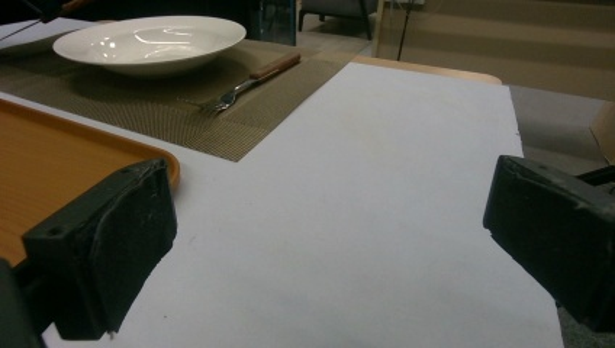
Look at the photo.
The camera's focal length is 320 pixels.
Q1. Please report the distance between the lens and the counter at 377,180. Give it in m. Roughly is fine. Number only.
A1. 0.22

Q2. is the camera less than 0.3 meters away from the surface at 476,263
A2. Yes.

